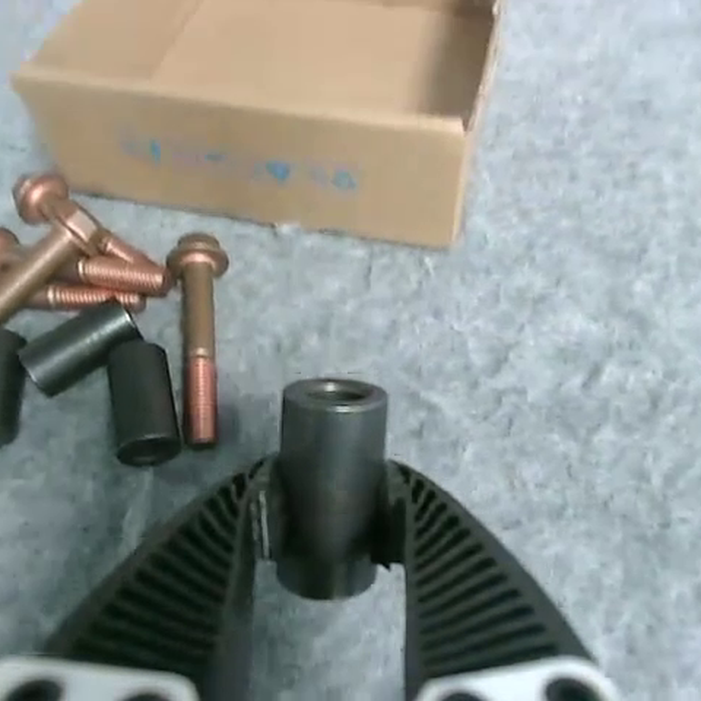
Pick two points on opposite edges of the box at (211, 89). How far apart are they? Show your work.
Actual span ≈ 15.2 cm
Edge pixels: (25, 63), (476, 128)
Span in the image = √((476 - 25)² + (128 - 63)²) = 456 px
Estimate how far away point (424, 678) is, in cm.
7.8
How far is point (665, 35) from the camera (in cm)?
29.4
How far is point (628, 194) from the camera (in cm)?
24.3
